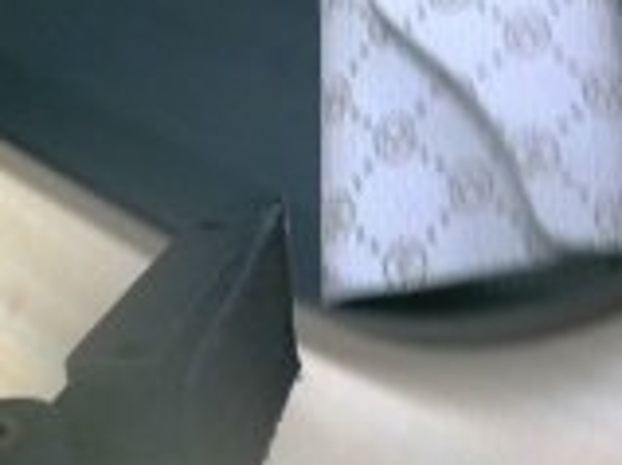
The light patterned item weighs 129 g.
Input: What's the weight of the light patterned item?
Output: 129 g
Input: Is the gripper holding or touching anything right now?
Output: It isn't visibly holding anything, though its tip is over or against the dark object.
Input: How far is the point located at (479, 44) from me, looking through this camera, in inches?
Output: Around 6.0 inches.
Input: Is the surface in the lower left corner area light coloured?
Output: Yes, it's pale.
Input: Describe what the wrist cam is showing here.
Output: A dark gripper finger points toward a whitish item with a repeating emblem pattern, lying on a dark, curved-edged object over a pale surface.
